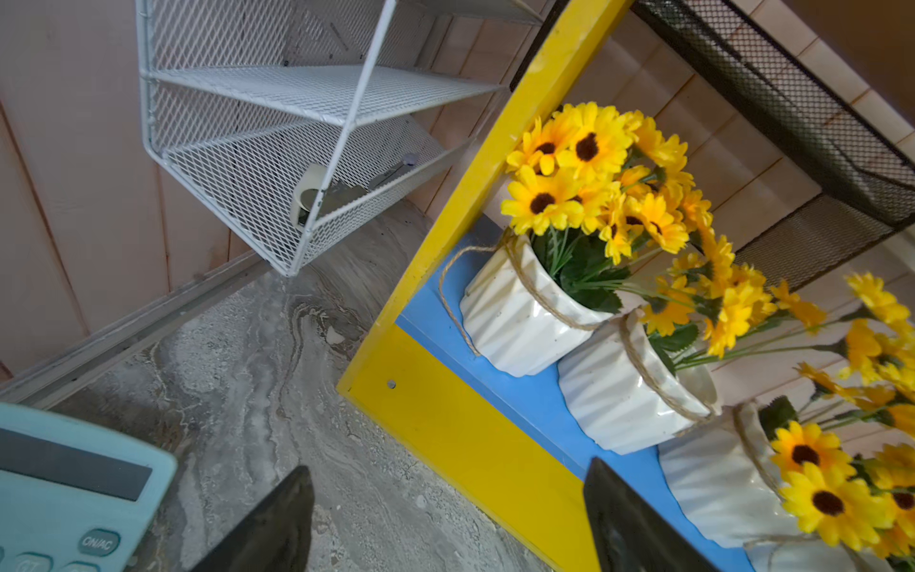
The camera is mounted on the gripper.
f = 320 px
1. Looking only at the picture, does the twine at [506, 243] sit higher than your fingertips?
yes
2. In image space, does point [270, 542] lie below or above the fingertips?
below
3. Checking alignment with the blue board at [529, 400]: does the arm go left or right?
right
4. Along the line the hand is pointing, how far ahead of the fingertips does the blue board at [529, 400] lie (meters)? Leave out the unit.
0.116
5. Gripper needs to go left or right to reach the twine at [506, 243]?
right
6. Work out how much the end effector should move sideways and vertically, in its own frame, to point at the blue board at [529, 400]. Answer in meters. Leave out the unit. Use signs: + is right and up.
0.059, -0.086
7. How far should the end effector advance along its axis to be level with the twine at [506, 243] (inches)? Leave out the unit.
6.0
